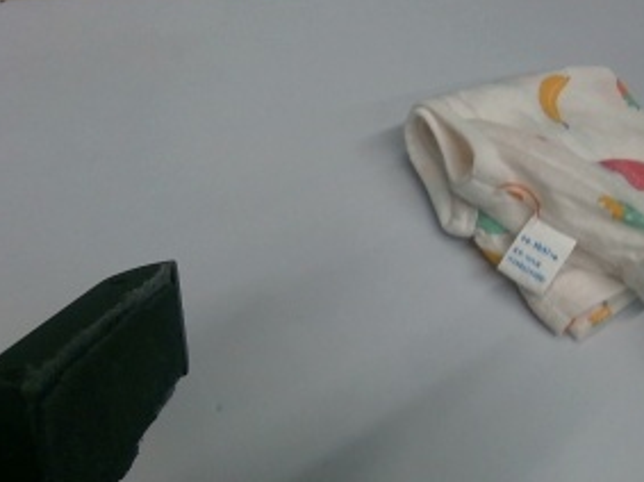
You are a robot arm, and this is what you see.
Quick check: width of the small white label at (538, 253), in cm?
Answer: ~2.1 cm
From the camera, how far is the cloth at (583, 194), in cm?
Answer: ~19.6 cm
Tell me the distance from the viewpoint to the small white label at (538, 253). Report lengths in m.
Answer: ~0.196 m
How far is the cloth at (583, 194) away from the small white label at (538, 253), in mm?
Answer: ~30 mm
